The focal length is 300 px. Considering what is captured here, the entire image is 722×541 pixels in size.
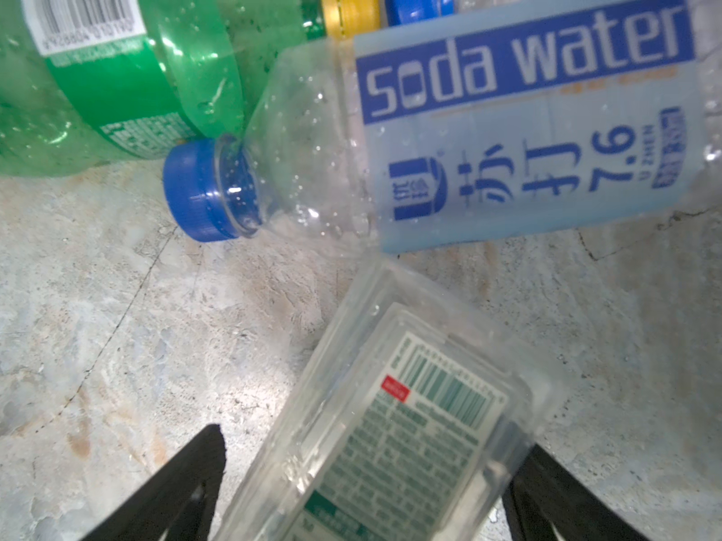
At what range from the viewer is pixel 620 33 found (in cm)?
6.9

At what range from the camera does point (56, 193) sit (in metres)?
0.144

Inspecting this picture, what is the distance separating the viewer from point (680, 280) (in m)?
0.120

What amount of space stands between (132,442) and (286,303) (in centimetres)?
9.3

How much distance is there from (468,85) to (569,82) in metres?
0.023

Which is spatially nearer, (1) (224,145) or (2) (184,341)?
(1) (224,145)

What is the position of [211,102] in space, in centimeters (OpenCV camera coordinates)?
(-4.6, -4.8, 9.2)

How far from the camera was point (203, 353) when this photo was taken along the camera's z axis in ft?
0.446

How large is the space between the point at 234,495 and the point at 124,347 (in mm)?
79

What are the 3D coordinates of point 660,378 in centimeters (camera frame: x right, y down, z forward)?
(11.6, 3.9, 12.0)

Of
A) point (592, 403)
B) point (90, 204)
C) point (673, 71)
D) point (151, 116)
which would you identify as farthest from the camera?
point (90, 204)

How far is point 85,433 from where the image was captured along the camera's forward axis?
5.51 inches

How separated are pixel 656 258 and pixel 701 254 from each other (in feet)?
0.053

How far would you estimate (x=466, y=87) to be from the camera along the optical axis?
7.2 centimetres

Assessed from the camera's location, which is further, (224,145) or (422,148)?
(224,145)

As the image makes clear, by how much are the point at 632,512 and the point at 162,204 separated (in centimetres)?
22.9

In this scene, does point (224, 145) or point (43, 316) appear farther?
point (43, 316)

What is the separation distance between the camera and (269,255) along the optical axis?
134 millimetres

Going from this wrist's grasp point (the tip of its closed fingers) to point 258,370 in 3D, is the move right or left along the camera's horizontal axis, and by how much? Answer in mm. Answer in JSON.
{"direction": "left", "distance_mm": 43}

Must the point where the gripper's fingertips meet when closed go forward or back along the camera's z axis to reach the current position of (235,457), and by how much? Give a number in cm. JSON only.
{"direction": "forward", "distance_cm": 3.9}

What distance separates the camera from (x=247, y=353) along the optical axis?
0.440 feet

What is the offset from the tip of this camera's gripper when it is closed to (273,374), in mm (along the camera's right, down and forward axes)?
(-36, -7, 38)

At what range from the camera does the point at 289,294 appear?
0.133m

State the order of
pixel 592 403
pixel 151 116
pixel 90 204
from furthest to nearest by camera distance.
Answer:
pixel 90 204, pixel 592 403, pixel 151 116

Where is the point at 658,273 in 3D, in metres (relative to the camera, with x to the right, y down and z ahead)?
(0.116, 0.001, 0.120)

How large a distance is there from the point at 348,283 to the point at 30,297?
0.502ft

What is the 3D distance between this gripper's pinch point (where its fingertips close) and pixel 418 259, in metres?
0.068
